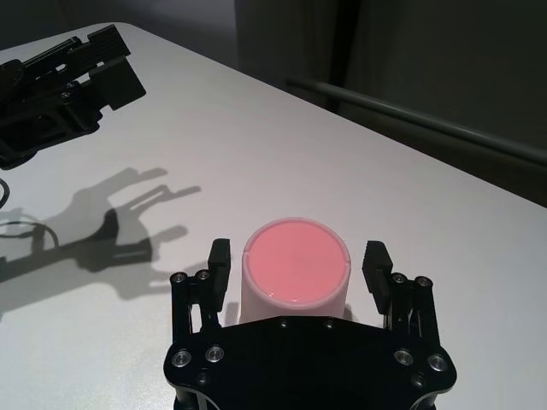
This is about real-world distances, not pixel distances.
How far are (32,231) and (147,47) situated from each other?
0.36 meters

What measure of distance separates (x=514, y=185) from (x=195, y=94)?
73.4cm

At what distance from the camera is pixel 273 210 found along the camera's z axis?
0.29 metres

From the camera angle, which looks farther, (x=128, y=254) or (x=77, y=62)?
(x=128, y=254)

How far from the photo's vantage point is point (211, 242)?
10.64 inches

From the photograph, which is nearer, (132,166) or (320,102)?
(132,166)

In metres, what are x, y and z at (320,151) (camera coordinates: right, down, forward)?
(0.047, -0.059, 0.350)

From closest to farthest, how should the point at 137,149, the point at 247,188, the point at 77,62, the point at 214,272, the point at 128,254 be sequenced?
1. the point at 214,272
2. the point at 77,62
3. the point at 128,254
4. the point at 247,188
5. the point at 137,149

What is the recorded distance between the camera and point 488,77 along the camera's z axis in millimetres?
668

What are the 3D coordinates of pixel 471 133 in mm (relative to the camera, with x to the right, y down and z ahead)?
(337, -129, 575)

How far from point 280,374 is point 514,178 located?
0.85 meters

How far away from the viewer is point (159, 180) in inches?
12.50

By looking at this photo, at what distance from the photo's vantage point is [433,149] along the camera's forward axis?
32.18 inches

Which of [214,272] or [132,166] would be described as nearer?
[214,272]

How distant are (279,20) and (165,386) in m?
0.60

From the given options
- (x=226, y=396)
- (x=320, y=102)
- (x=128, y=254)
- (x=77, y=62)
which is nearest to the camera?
(x=226, y=396)

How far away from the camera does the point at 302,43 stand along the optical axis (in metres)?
0.70

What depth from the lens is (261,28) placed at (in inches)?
22.03

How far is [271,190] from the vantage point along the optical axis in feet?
1.02

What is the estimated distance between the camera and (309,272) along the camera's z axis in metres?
0.15

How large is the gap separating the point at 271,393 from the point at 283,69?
673 mm

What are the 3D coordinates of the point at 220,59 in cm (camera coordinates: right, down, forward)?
(-9.3, -25.1, 56.3)

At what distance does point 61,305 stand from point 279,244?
172mm
